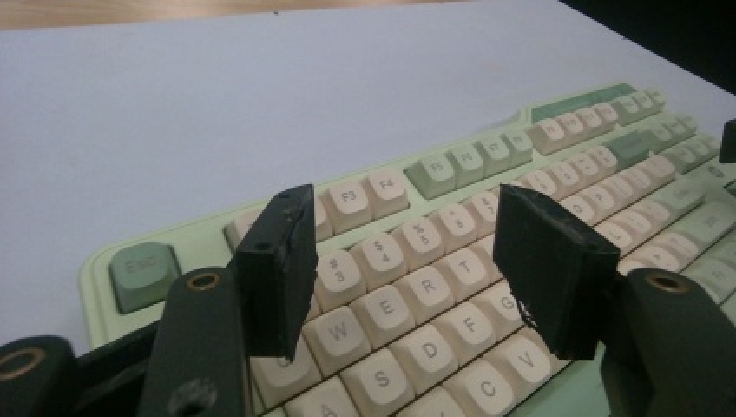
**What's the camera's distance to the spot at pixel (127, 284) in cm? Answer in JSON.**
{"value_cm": 11.3}

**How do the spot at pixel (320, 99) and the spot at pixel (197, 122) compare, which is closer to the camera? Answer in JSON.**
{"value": "spot at pixel (197, 122)"}

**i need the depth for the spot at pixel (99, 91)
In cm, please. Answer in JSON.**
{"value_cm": 22.8}

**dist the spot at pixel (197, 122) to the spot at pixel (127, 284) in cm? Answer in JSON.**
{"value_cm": 13.7}

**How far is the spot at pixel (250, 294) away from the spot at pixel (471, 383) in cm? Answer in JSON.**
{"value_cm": 8.2}

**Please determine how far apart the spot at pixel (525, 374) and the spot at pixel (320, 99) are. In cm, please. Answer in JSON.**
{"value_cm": 20.8}

